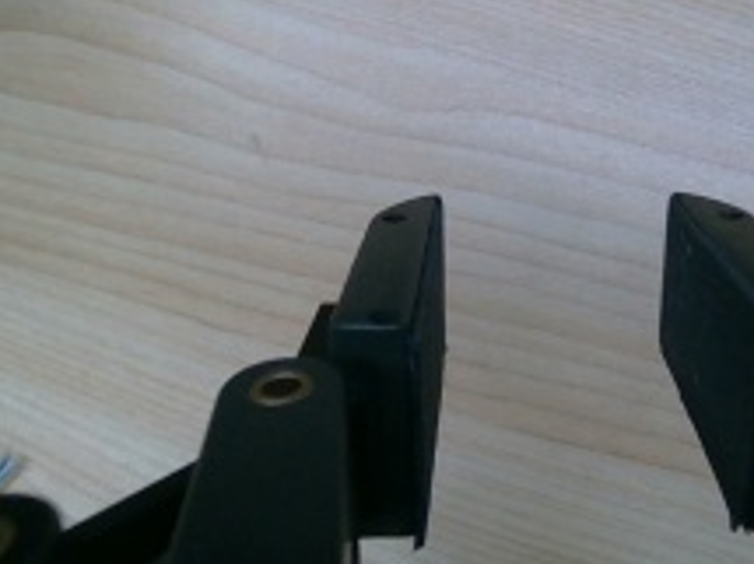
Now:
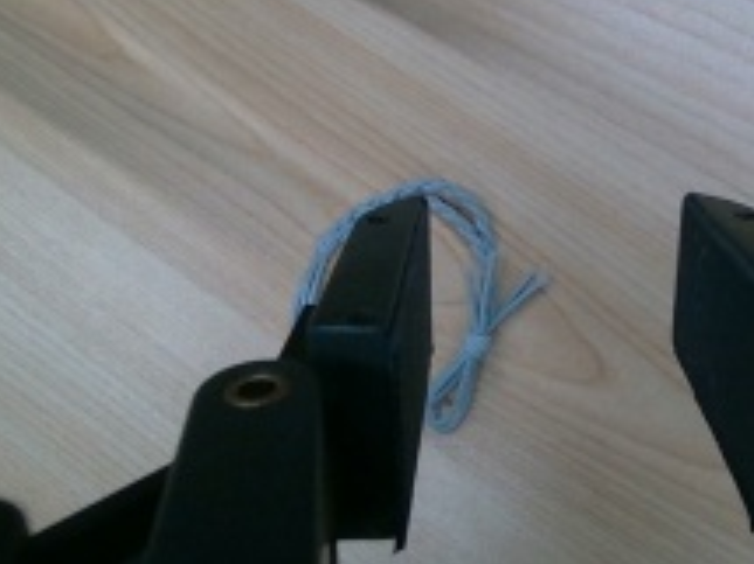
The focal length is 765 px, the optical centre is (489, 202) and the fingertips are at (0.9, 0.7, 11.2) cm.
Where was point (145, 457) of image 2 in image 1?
out of view
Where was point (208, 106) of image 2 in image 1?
out of view
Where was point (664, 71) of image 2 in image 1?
[119, 221]
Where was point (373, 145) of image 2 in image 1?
out of view
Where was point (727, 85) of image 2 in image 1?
[181, 221]
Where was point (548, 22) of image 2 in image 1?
[1, 197]
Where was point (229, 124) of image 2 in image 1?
out of view
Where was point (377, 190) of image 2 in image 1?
out of view
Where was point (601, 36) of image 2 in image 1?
[55, 200]
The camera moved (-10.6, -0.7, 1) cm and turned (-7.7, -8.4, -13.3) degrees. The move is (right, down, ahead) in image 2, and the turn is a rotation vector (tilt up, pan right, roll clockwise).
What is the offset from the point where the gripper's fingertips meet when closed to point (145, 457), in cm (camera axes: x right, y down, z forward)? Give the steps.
Match in image 1: out of view, so can't triangulate
Depth by eye: about 19.2 cm
Right of the camera = (x - centre x) * depth / focal length = (145 - 489) * 19.2 / 765 = -8.6 cm
Down from the camera = (y - centre y) * depth / focal length = (457 - 202) * 19.2 / 765 = 6.4 cm
From the fingertips = (right, down, depth) - fingertips = (-8.6, 6.4, 19.2) - (0.9, 0.7, 11.2) = (-9.5, 5.7, 8.0) cm
Between the fingers? no
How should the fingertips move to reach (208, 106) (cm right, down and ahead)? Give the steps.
Match in image 1: out of view, so can't triangulate
Depth by eye: about 20.5 cm
Right of the camera = (x - centre x) * depth / focal length = (208 - 489) * 20.5 / 765 = -7.5 cm
Down from the camera = (y - centre y) * depth / focal length = (106 - 202) * 20.5 / 765 = -2.6 cm
From the fingertips = (right, down, depth) - fingertips = (-7.5, -2.6, 20.5) - (0.9, 0.7, 11.2) = (-8.4, -3.3, 9.3) cm
Between the fingers? no
